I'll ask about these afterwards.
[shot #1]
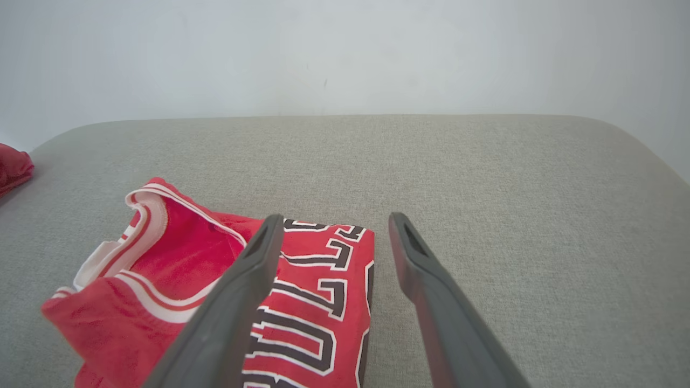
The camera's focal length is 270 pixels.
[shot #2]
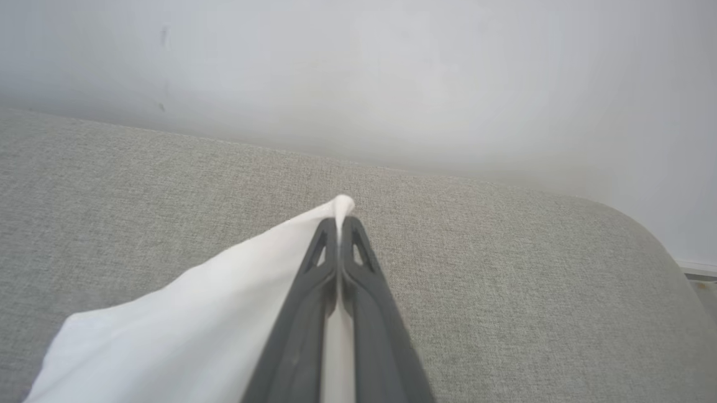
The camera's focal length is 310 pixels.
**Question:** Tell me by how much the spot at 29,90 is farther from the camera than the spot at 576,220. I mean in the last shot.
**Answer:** Along the viewing axis, the spot at 29,90 lies beyond the spot at 576,220 by 0.074 meters.

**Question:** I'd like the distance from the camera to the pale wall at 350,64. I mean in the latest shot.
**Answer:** The estimated depth of the pale wall at 350,64 from the camera is 0.288 meters.

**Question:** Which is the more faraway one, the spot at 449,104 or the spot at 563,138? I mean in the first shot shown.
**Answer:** Checking the spot at 449,104 against the spot at 563,138, the farther from the camera turns out to be the spot at 449,104.

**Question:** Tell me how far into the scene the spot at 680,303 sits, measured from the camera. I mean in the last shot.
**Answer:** From the look of it, the spot at 680,303 is 0.203 meters from the camera.

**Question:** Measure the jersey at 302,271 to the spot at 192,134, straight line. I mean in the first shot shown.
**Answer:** Measured in 3D, the distance from the jersey at 302,271 to the spot at 192,134 is 0.343 meters.

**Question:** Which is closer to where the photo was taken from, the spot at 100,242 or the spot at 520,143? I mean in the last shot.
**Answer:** Of the spot at 100,242 and the spot at 520,143, the lower depth value goes to the spot at 100,242.

